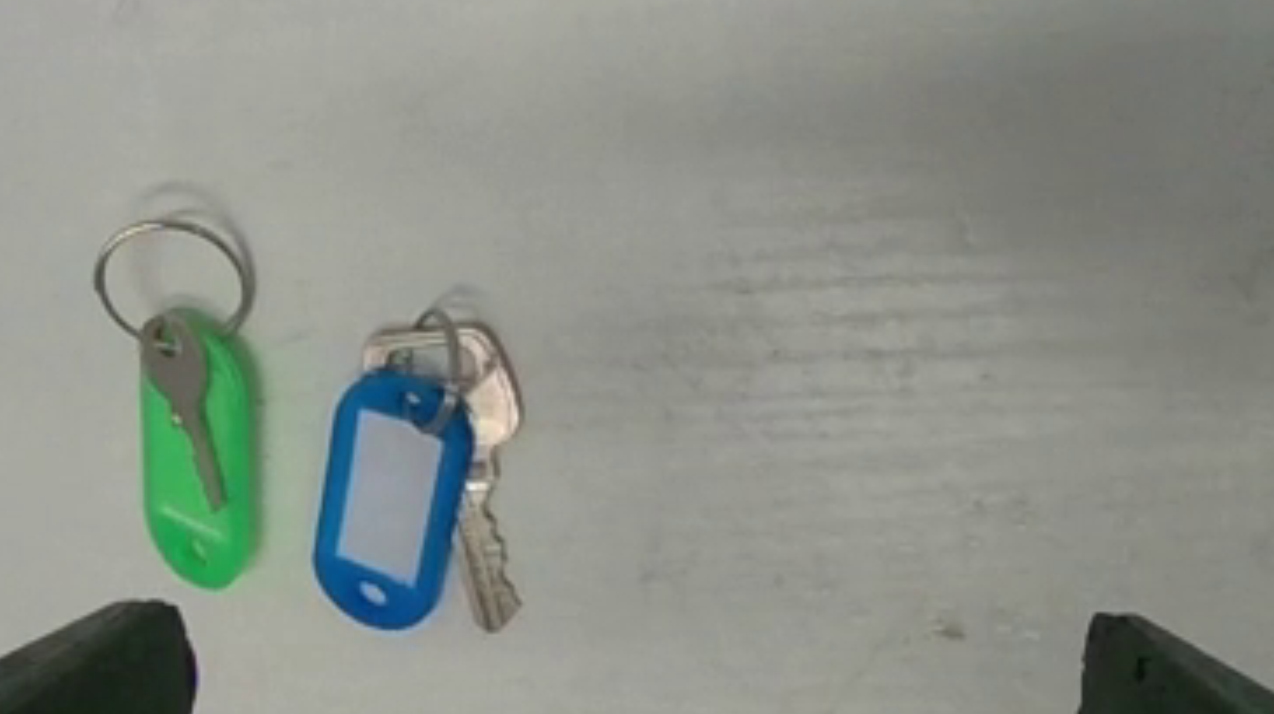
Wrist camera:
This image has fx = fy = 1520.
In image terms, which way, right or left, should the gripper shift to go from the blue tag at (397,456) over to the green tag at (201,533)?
left

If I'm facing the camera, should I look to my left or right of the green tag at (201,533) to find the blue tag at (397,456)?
left

